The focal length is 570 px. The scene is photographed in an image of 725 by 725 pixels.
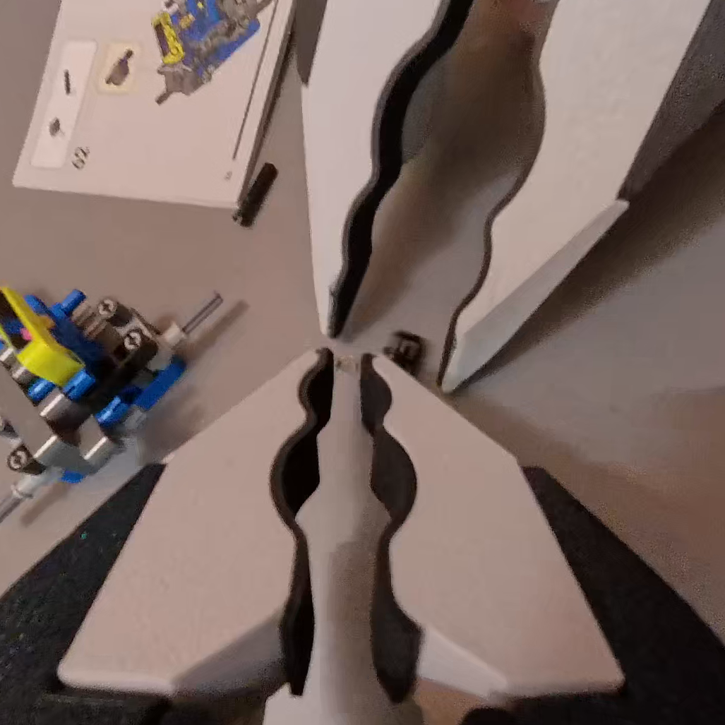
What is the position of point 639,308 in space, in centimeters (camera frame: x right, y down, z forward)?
(7.6, -1.3, 16.2)

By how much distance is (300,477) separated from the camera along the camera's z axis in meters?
0.102

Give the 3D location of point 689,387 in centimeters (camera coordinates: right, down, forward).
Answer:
(8.5, 0.8, 15.2)

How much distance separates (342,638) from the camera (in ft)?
0.483

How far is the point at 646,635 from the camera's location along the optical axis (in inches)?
2.66

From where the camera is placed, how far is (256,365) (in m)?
0.182

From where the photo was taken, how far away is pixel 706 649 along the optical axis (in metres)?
0.066

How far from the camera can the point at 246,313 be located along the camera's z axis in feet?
0.621

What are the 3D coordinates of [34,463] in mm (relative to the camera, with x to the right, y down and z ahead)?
(-96, 31, 160)

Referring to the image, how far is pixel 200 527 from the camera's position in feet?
0.266

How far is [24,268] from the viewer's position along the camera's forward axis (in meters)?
0.217

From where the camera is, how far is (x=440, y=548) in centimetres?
7.9
